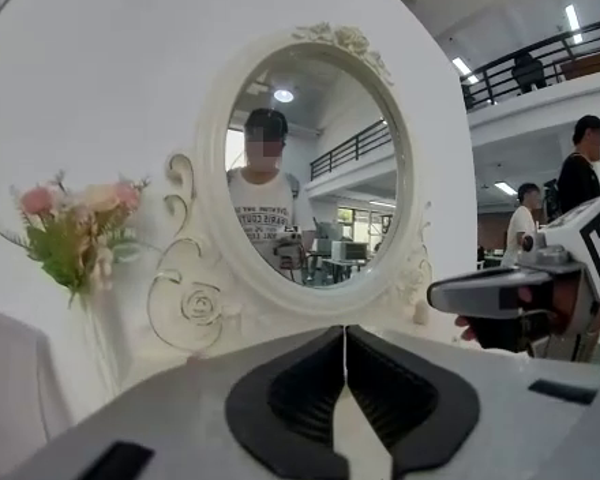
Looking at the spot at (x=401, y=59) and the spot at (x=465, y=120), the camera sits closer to the spot at (x=401, y=59).
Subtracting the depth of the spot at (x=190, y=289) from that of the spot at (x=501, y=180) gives 115.8 inches.
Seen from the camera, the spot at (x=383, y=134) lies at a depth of 20.2 inches.
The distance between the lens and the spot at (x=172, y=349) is 11.6 inches.
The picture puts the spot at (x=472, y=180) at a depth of 29.1 inches.
